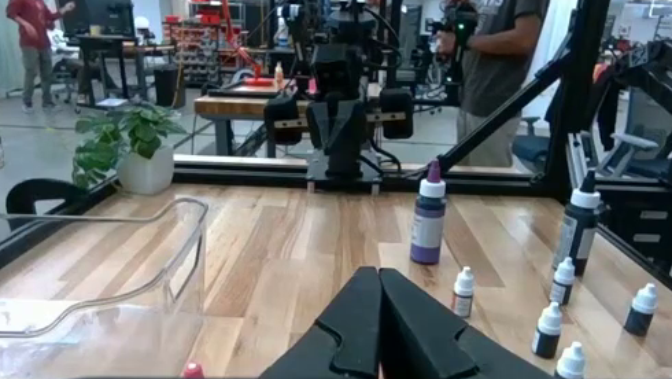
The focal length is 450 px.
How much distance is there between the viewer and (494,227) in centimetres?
63.6

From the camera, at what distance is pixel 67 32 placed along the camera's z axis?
3.90 metres

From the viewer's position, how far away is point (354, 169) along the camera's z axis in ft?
2.50

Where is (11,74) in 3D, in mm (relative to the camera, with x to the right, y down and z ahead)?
(-2752, -968, 3838)

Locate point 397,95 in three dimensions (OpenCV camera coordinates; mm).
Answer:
(78, -118, 569)

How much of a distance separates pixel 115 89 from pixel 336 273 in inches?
163.05

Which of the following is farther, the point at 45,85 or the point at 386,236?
the point at 45,85

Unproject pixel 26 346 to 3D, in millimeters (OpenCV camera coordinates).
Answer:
(-233, 118, 329)

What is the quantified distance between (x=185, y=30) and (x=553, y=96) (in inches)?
122.78

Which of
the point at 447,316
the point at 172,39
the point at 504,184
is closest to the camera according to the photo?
the point at 447,316

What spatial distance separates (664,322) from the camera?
434mm

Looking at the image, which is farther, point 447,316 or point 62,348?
point 62,348

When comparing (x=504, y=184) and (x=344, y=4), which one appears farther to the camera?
(x=504, y=184)

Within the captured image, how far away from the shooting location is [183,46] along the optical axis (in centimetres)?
334.0

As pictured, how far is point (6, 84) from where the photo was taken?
3843mm

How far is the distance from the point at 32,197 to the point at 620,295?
2.546 feet

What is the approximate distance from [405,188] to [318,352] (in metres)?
0.71

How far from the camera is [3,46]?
12.431 ft

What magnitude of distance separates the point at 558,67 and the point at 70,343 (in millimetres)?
759

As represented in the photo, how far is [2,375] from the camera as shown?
30.2 centimetres

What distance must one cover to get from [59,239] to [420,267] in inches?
15.84

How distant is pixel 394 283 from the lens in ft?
0.31

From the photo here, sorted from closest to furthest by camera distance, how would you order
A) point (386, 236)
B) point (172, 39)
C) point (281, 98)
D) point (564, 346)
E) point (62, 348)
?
1. point (62, 348)
2. point (564, 346)
3. point (386, 236)
4. point (281, 98)
5. point (172, 39)
